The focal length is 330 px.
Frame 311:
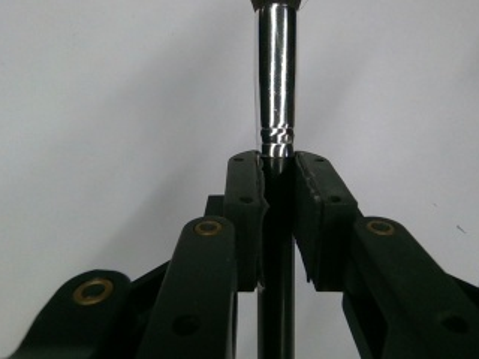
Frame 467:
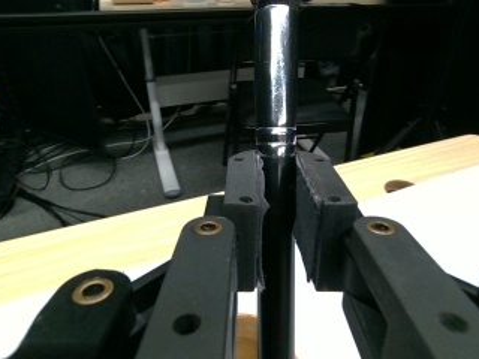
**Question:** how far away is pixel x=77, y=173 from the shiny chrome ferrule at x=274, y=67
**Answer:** Looks like 164.2 centimeters.

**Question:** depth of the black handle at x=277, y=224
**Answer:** About 10.4 centimeters.

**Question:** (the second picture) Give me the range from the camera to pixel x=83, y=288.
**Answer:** Around 6.2 centimeters.

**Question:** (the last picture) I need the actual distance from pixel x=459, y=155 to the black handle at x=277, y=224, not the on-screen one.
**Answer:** Approximately 51.1 centimeters.

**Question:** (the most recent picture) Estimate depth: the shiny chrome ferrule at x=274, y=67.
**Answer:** I'd say 9.9 centimeters.

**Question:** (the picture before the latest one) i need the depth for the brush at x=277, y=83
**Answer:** It's roughly 9.0 centimeters from the lens.

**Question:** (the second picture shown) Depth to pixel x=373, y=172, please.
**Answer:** I'd say 44.9 centimeters.

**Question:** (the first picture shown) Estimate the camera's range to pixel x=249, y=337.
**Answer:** Looks like 14.5 centimeters.

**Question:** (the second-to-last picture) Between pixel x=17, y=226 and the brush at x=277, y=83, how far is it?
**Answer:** roughly 13.4 centimeters

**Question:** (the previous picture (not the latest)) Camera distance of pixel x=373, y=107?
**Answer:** Roughly 18.2 centimeters.

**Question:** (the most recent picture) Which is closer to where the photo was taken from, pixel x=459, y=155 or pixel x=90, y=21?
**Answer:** It's pixel x=459, y=155.

